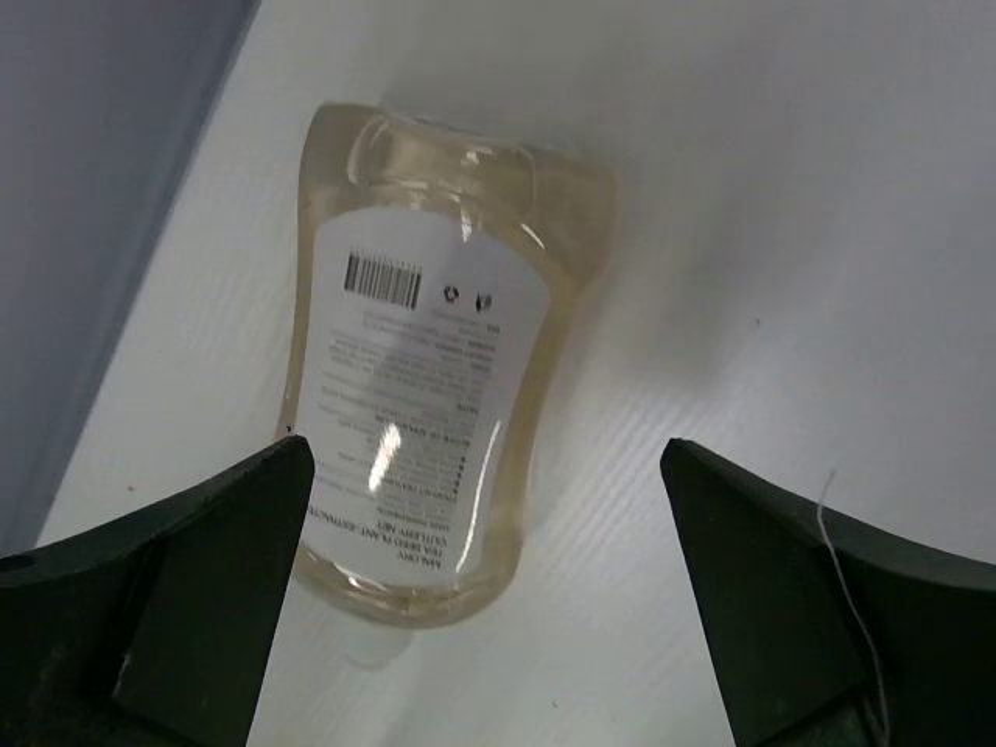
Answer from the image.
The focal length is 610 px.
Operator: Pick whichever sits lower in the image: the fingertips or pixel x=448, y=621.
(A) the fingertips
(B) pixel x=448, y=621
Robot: (B) pixel x=448, y=621
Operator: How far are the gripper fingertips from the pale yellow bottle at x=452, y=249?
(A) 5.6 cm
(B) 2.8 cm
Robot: (A) 5.6 cm
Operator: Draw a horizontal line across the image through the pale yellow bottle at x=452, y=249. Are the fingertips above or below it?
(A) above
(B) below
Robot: (B) below
